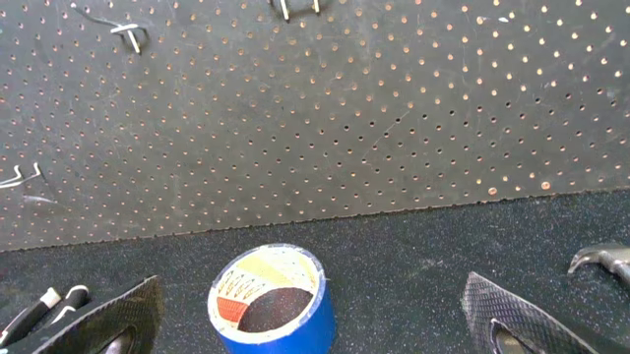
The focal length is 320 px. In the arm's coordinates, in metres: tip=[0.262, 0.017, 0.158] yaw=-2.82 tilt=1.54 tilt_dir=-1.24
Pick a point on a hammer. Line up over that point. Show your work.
Hammer: at (606, 254)
Spot straight below the gripper: below the picture
Offset right in the picture: about 0.200 m
Offset up in the picture: about 0.118 m
Picture right, in the arm's axes = (cos(yaw), sin(yaw)) = (cos(-2.82), sin(-2.82)) = (-0.949, -0.316)
Picture up, in the arm's axes = (-sin(yaw), cos(yaw)) = (0.316, -0.949)
Move = offset right * picture right + offset up * picture up = 0.200 * (-0.949, -0.316) + 0.118 * (0.316, -0.949) = (-0.153, -0.175) m
New position = tip + move = (0.262, 0.017) + (-0.153, -0.175) = (0.109, -0.158) m
Length of the move = sqrt((-0.153)^2 + (-0.175)^2) = 0.232 m
Lined up before moving (within 0.02 m)? 0.232 >= 0.02, so no
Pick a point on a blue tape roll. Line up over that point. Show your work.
Blue tape roll: at (305, 335)
Spot straight below the gripper: below the picture
Offset right in the picture: about -0.028 m
Offset up in the picture: about 0.060 m
Picture right, in the arm's axes = (cos(yaw), sin(yaw)) = (cos(-2.82), sin(-2.82)) = (-0.949, -0.316)
Picture up, in the arm's axes = (-sin(yaw), cos(yaw)) = (0.316, -0.949)
Move = offset right * picture right + offset up * picture up = -0.028 * (-0.949, -0.316) + 0.060 * (0.316, -0.949) = (0.046, -0.048) m
New position = tip + move = (0.262, 0.017) + (0.046, -0.048) = (0.308, -0.031) m
Length of the move = sqrt(0.046^2 + (-0.048)^2) = 0.066 m
Lined up before moving (within 0.02 m)? 0.066 >= 0.02, so no
